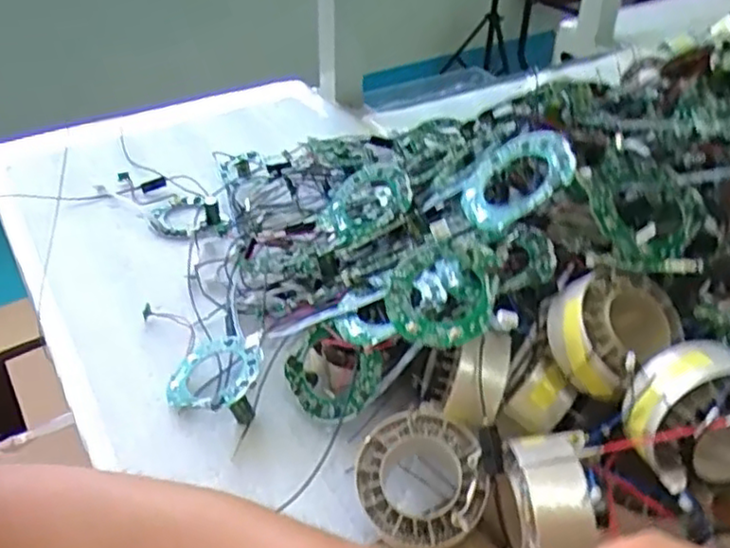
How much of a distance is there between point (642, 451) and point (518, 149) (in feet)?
0.585

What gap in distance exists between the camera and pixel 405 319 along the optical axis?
37.0 cm

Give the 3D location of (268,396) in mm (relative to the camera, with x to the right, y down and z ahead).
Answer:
(-62, 79, 435)

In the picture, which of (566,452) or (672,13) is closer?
(566,452)

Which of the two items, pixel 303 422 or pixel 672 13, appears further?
pixel 672 13

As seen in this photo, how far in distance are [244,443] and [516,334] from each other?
0.175 meters

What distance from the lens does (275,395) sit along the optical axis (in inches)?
17.19

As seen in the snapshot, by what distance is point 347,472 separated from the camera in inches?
15.78

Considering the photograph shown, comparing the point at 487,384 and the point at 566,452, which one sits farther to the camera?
the point at 487,384

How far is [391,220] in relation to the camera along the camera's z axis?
494 mm

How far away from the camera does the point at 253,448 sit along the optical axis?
1.346 ft

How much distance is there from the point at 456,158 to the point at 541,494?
0.265 m

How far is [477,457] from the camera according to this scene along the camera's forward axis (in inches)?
13.80

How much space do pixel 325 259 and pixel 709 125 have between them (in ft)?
0.837

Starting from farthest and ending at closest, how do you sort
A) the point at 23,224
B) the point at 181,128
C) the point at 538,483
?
1. the point at 181,128
2. the point at 23,224
3. the point at 538,483

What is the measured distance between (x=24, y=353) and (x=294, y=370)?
3.254ft

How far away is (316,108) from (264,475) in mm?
550

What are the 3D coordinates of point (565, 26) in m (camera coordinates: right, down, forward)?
(0.320, -0.395, 1.097)

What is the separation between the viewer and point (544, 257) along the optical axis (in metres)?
0.386

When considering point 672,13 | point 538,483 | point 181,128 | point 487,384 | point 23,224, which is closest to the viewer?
point 538,483

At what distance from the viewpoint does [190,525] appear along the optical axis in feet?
0.964

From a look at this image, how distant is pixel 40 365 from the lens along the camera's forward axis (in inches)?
48.73

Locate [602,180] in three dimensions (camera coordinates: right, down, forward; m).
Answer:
(0.136, -0.054, 0.395)
